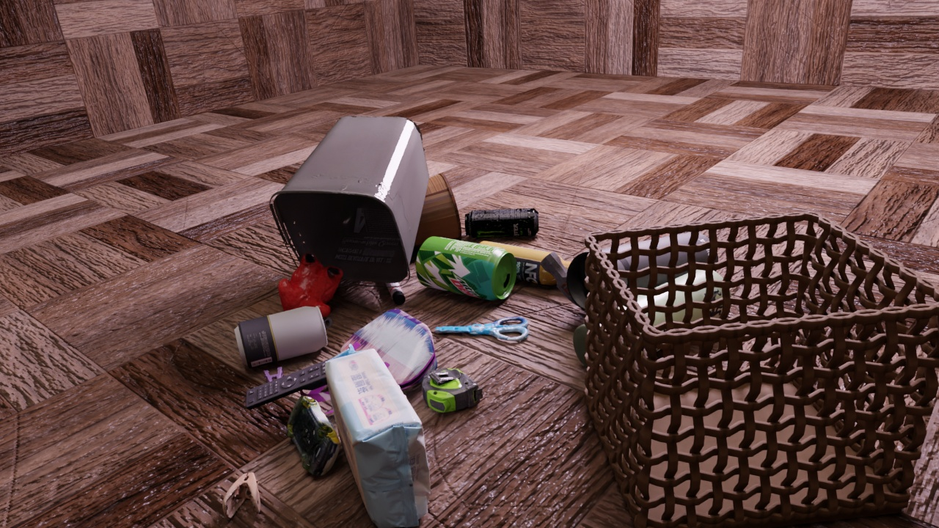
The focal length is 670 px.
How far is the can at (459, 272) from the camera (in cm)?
105.8
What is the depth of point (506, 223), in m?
1.240
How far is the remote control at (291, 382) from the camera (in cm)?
79.7
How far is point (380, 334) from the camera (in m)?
0.812
